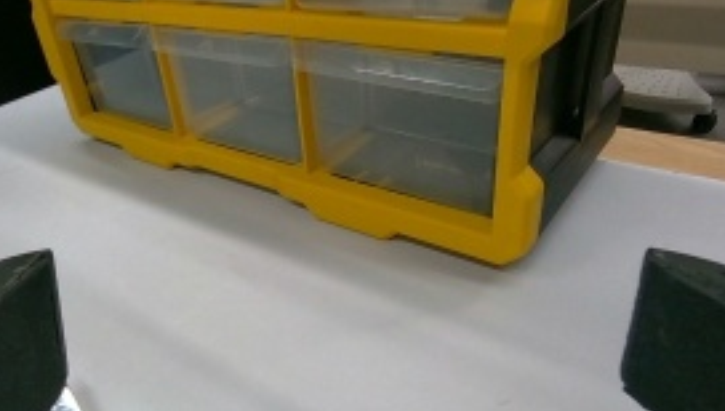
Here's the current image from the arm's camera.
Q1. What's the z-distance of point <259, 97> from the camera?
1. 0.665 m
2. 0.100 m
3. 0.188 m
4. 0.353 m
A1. 4. 0.353 m

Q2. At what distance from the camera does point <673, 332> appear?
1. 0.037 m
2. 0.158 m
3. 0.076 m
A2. 3. 0.076 m

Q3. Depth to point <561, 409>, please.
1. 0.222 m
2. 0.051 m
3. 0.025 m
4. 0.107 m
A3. 1. 0.222 m

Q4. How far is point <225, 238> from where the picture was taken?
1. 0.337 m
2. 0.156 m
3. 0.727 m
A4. 1. 0.337 m

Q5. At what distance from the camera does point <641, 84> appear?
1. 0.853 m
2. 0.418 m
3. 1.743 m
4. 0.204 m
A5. 3. 1.743 m

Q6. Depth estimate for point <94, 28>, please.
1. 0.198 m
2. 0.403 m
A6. 2. 0.403 m

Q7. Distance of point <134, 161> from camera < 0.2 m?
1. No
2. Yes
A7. 1. No

